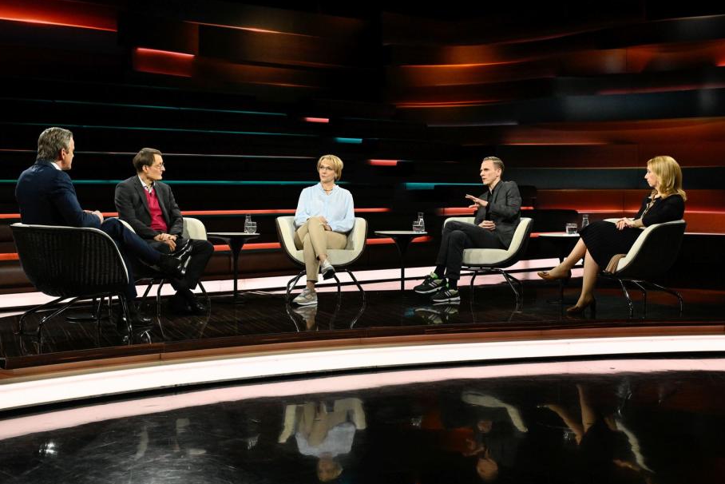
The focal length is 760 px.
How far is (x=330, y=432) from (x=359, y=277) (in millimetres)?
4329

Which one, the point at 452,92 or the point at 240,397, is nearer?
the point at 240,397

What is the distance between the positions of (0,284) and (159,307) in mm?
1879

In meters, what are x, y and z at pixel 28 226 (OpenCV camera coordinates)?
(-1.57, -0.07, 3.55)

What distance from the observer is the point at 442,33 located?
9.96 meters

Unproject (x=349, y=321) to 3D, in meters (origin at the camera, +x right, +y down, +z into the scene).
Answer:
(-0.08, 0.47, 4.46)

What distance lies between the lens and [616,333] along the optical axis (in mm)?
4386

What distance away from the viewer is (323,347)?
3.96 metres

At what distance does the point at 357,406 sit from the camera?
10.7 feet

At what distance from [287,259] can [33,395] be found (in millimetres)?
4070

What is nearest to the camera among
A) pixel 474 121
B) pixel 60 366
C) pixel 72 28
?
pixel 60 366

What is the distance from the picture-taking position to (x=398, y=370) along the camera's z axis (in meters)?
3.99

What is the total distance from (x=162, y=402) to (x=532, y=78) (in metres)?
7.38

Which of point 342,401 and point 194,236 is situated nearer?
point 342,401

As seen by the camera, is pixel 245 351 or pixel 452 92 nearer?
pixel 245 351

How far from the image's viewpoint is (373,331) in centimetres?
406

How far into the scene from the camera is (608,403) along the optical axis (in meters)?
3.30

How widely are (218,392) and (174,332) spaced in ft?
2.14

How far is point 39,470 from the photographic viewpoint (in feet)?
7.98

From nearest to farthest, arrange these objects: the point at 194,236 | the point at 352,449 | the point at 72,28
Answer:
the point at 352,449 < the point at 194,236 < the point at 72,28

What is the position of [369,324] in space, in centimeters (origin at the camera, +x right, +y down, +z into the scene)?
(4, 48, 435)

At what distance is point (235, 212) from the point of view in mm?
7355

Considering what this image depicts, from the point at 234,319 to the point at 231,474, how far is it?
2.14 meters
